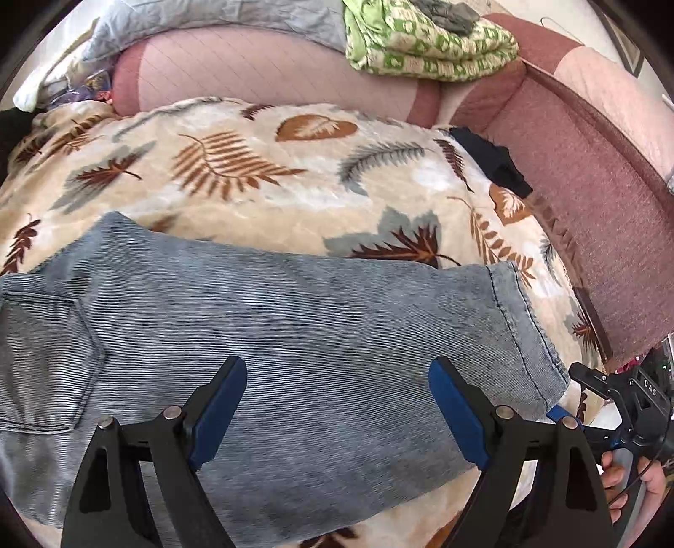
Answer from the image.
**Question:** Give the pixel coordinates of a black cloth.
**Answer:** <493, 160>

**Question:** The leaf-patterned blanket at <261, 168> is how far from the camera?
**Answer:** 26 cm

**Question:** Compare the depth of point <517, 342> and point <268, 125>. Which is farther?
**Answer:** point <268, 125>

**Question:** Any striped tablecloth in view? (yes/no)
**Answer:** no

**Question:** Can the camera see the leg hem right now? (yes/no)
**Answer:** yes

